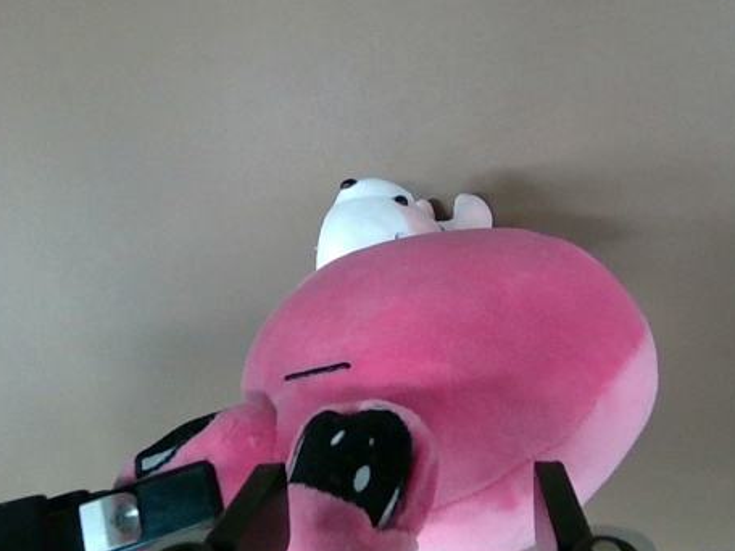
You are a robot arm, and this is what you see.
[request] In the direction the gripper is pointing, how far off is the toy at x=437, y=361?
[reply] The toy at x=437, y=361 is 3.7 cm ahead.
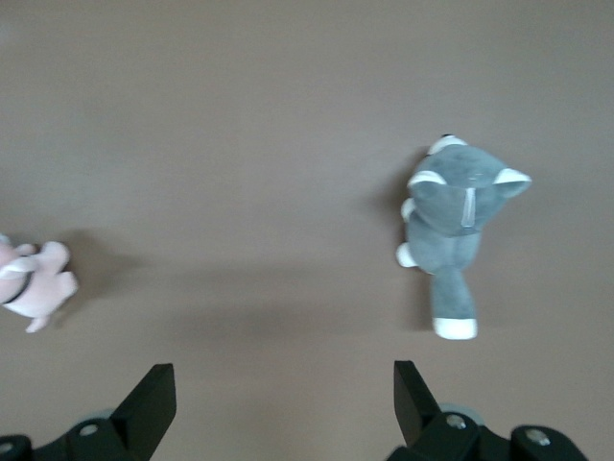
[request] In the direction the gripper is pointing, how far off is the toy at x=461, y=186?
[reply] The toy at x=461, y=186 is 28.4 cm ahead.
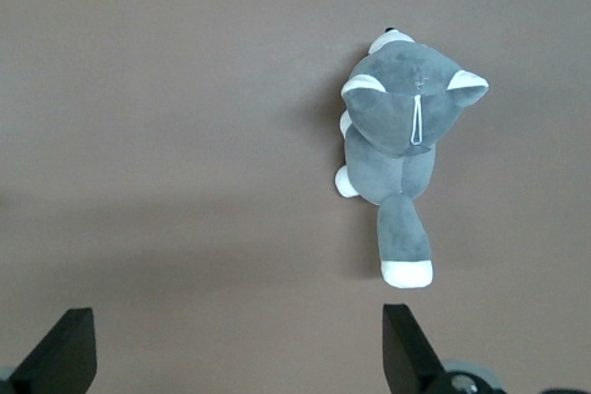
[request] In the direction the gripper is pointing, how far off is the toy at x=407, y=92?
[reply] The toy at x=407, y=92 is 30.3 cm ahead.
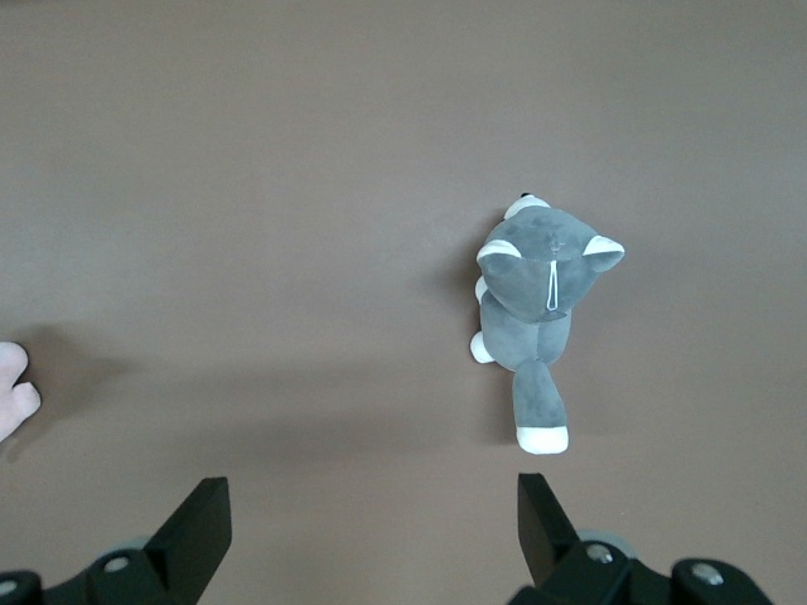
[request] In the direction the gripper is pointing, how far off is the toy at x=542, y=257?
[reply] The toy at x=542, y=257 is 30.2 cm ahead.
